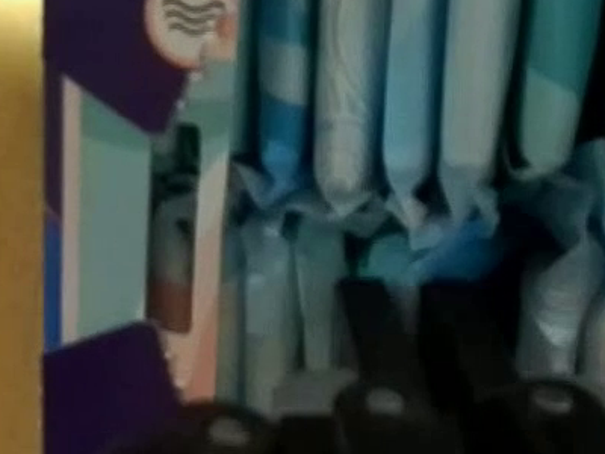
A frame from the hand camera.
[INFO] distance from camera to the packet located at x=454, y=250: 16.9 centimetres.
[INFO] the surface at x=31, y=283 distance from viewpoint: 32.6 centimetres.
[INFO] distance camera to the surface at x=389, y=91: 16.1 centimetres.
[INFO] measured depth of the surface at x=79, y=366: 17.3 centimetres.
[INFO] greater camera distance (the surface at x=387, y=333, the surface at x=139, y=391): The surface at x=139, y=391.
